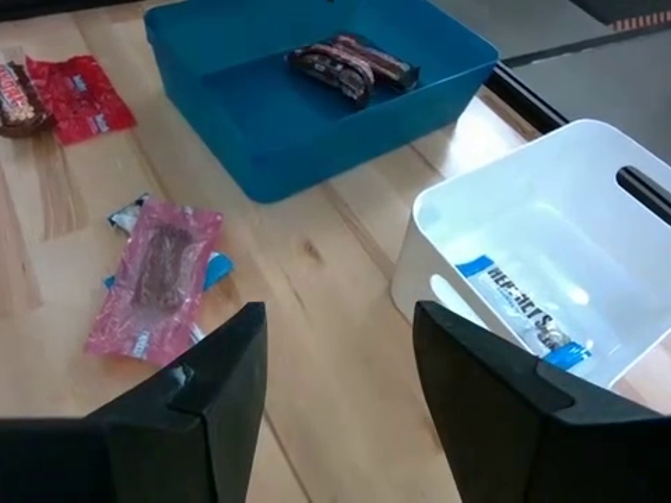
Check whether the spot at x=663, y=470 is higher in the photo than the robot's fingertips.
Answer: No
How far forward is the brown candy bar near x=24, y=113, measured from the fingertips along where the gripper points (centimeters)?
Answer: 26.8 cm
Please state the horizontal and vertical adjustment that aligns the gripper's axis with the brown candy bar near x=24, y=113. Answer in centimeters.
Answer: Left: 23.3 cm / up: 3.1 cm
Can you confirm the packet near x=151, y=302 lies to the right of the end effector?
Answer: No
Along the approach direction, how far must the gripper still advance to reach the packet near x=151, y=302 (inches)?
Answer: 5.8 in
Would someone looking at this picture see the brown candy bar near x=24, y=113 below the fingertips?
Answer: No
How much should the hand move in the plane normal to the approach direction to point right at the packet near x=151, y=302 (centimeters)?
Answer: Left: 10.6 cm / down: 6.9 cm
